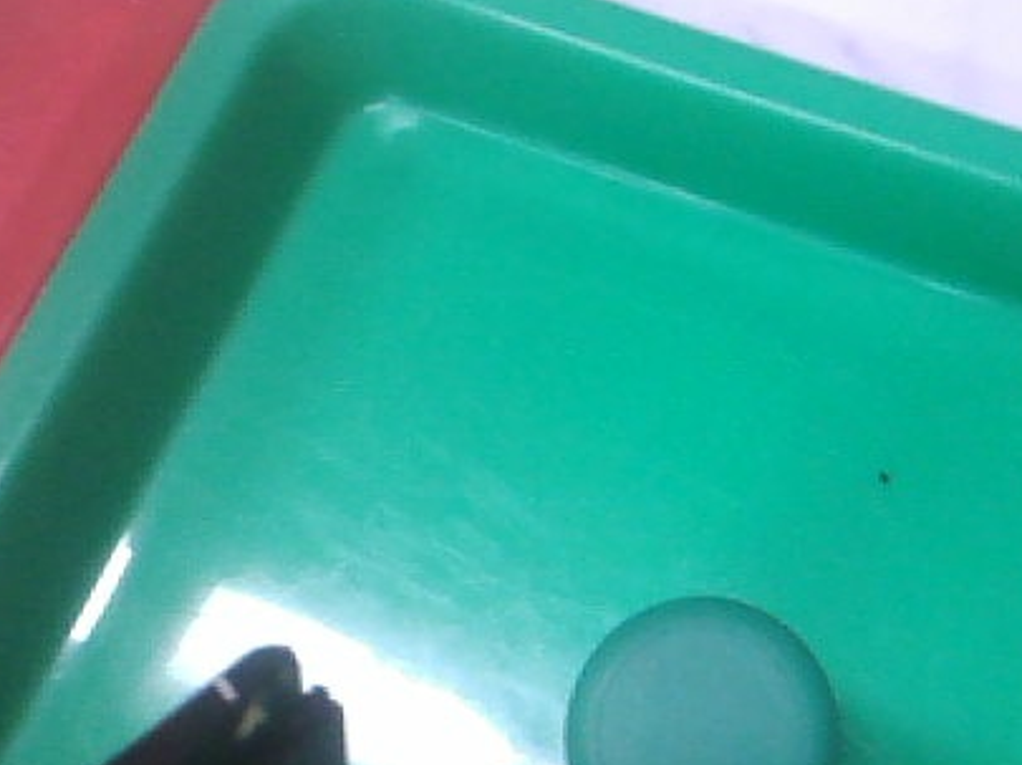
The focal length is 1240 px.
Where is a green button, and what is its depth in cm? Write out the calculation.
Position in the image: (700, 738)
Endpoints: (566, 738), (836, 738)
Apparent size = 836 - 566 = 270 px
Real size ~ 3.7 cm
Depth = focal length * real size / apparent size = 1240 * 3.7 / 270 = 17.0 cm
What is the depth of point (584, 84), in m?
0.272
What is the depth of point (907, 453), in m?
0.264
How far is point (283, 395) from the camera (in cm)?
27.1
